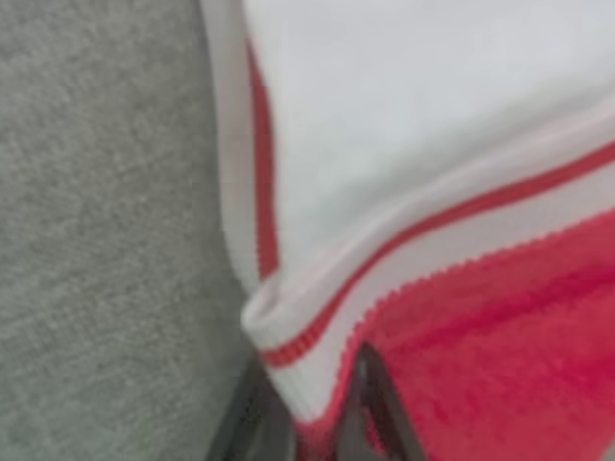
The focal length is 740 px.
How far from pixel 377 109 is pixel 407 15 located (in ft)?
0.040

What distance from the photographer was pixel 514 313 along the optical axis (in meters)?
0.104

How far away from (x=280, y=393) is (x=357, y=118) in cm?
3.6

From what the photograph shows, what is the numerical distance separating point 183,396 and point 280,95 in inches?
1.54

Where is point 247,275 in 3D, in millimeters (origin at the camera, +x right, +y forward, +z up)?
(-7, 93, -6)

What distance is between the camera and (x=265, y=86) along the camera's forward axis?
92 millimetres

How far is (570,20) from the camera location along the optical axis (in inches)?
4.00

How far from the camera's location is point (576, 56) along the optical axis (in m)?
0.102

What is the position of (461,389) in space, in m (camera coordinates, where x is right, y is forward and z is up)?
(0.022, 0.102, -0.022)

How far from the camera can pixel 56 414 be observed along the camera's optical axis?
0.087m

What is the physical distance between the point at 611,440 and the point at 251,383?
0.056 meters

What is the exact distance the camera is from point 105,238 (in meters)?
0.088

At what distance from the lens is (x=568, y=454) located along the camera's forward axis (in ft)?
0.346

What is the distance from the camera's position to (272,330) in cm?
8.9

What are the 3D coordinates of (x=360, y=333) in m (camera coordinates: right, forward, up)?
(0.007, 0.095, -0.013)

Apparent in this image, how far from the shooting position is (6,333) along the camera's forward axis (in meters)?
0.086
